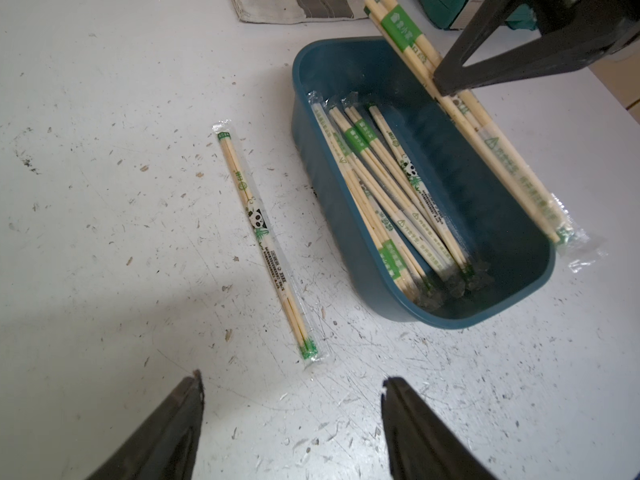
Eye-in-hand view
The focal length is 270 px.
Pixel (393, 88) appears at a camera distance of 0.31 meters.
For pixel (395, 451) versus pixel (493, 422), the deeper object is pixel (493, 422).
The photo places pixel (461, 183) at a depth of 0.28 meters.
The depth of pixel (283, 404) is 0.19 meters.
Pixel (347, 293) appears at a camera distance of 0.23 meters.
